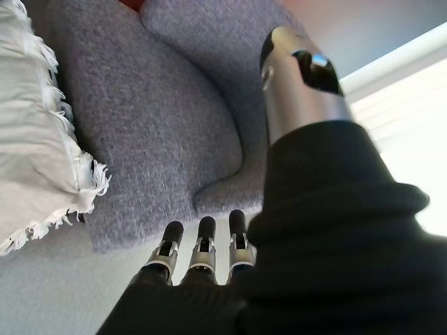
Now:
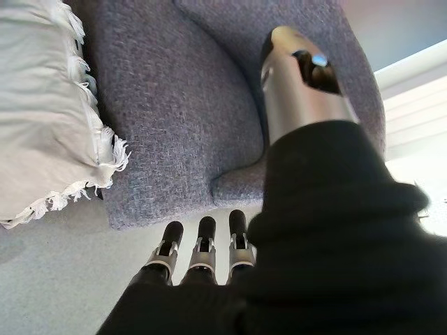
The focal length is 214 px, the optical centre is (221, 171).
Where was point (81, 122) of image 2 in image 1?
[59, 151]
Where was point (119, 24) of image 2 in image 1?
[92, 53]
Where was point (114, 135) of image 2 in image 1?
[93, 160]
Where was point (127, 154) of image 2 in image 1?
[107, 178]
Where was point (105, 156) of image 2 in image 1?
[86, 182]
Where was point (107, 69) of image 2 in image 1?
[82, 96]
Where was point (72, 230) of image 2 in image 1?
[55, 258]
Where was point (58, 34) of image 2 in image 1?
[31, 66]
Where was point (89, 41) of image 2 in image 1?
[63, 70]
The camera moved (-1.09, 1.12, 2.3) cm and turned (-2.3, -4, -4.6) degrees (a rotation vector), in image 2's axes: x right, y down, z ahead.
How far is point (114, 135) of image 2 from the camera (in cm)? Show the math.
Match in image 1: (93, 160)
Lens distortion: small
Without the rotation = (93, 160) rotated by (2.3, 4, 4.6) degrees = (114, 143)
Disparity in y = 143 - 135 = 8 px, too small to triangulate
Depth by eye ≈ 39.6 cm
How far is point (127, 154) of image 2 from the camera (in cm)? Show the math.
Match in image 1: (107, 178)
Lens distortion: small
Without the rotation = (107, 178) rotated by (2.3, 4, 4.6) degrees = (126, 161)
Disparity in y = 161 - 154 = 7 px, too small to triangulate
Depth by eye ≈ 40.0 cm
